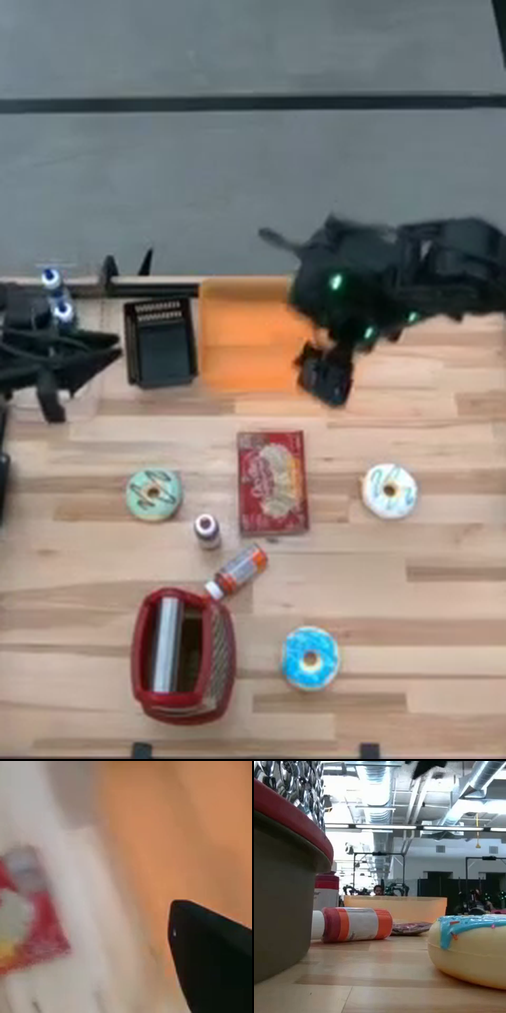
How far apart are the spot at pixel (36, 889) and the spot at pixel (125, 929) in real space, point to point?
Measured point to point, the spot at pixel (36, 889) and the spot at pixel (125, 929) are 92 mm apart.

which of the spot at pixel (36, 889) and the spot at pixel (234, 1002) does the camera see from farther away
Between the spot at pixel (36, 889) and the spot at pixel (234, 1002), the object deeper in the scene is the spot at pixel (36, 889).

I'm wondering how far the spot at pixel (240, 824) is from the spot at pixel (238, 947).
distance from the spot at pixel (238, 947) to the spot at pixel (240, 824) is roughly 409 mm

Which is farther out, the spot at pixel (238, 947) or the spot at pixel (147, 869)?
Comparing how far the spot at pixel (238, 947) and the spot at pixel (147, 869) are from the camera, the farther is the spot at pixel (147, 869).

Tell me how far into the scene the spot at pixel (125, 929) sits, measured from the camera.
The spot at pixel (125, 929) sits 441 mm from the camera.

